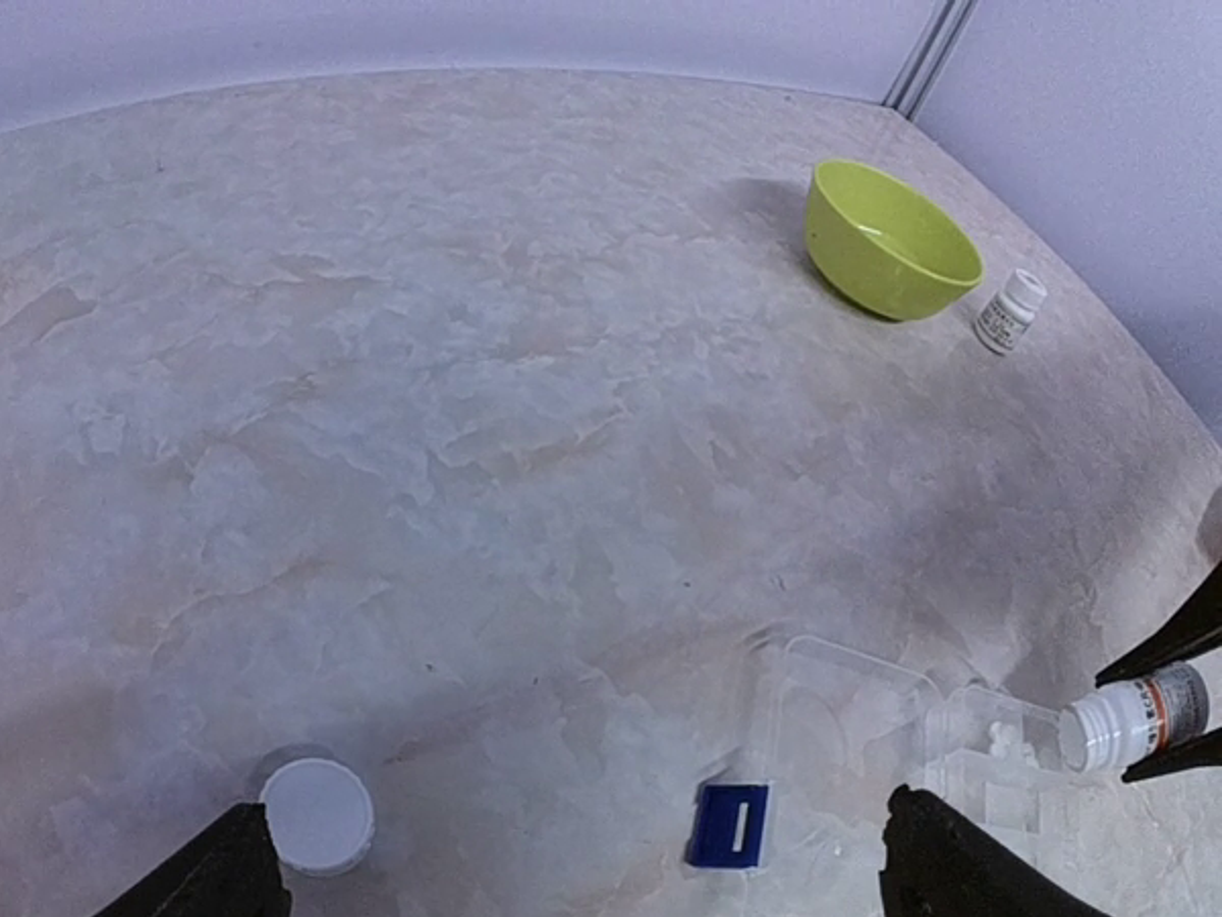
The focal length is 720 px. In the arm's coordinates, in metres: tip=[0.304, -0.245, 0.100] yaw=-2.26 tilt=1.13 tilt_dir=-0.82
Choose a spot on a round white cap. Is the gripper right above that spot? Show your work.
Round white cap: pixel (318, 803)
Spot straight below the gripper: (490, 898)
Offset right in the image ~ -0.045 m
Offset up in the image ~ 0.019 m
Image right, in the arm's axes = (cos(yaw), sin(yaw)) = (cos(-2.26), sin(-2.26)) = (-0.636, -0.772)
Image up, in the arm's axes = (-sin(yaw), cos(yaw)) = (0.772, -0.636)
Move = offset right * image right + offset up * image up = -0.045 * (-0.636, -0.772) + 0.019 * (0.772, -0.636) = (0.043, 0.023) m
New position = tip + move = (0.304, -0.245) + (0.043, 0.023) = (0.347, -0.222) m
Distance to move = sqrt(0.043**2 + 0.023**2) = 0.049 m
Lined up (within 0.02 m)? 0.049 >= 0.02, so no
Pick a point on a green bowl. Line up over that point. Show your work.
Green bowl: pixel (858, 249)
Spot straight below the gripper: (490, 898)
Offset right in the image ~ 0.163 m
Offset up in the image ~ 0.278 m
Image right, in the arm's axes = (cos(yaw), sin(yaw)) = (cos(-2.26), sin(-2.26)) = (-0.636, -0.772)
Image up, in the arm's axes = (-sin(yaw), cos(yaw)) = (0.772, -0.636)
Move = offset right * image right + offset up * image up = 0.163 * (-0.636, -0.772) + 0.278 * (0.772, -0.636) = (0.111, -0.303) m
New position = tip + move = (0.304, -0.245) + (0.111, -0.303) = (0.415, -0.548) m
Distance to move = sqrt(0.111**2 + (-0.303)**2) = 0.323 m
Already lined up (within 0.02 m)? 0.323 >= 0.02, so no
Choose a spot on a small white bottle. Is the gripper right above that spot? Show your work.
Small white bottle: pixel (1007, 316)
Spot straight below the gripper: (490, 898)
Offset right in the image ~ 0.293 m
Offset up in the image ~ 0.292 m
Image right, in the arm's axes = (cos(yaw), sin(yaw)) = (cos(-2.26), sin(-2.26)) = (-0.636, -0.772)
Image up, in the arm's axes = (-sin(yaw), cos(yaw)) = (0.772, -0.636)
Move = offset right * image right + offset up * image up = 0.293 * (-0.636, -0.772) + 0.292 * (0.772, -0.636) = (0.039, -0.412) m
New position = tip + move = (0.304, -0.245) + (0.039, -0.412) = (0.343, -0.657) m
Distance to move = sqrt(0.039**2 + (-0.412)**2) = 0.414 m
Lined up (within 0.02 m)? 0.414 >= 0.02, so no
